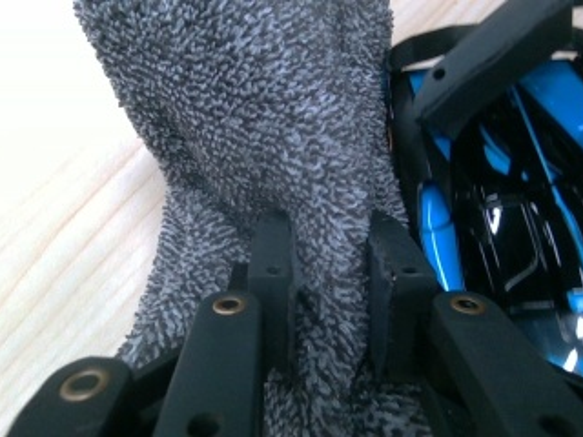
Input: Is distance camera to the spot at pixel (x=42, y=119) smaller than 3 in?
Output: No.
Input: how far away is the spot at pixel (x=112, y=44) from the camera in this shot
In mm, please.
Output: 87 mm.
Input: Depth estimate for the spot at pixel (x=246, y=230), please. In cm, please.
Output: 9.9 cm.
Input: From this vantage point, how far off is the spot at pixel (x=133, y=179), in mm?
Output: 141 mm.
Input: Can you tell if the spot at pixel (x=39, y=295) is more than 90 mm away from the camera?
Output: Yes.
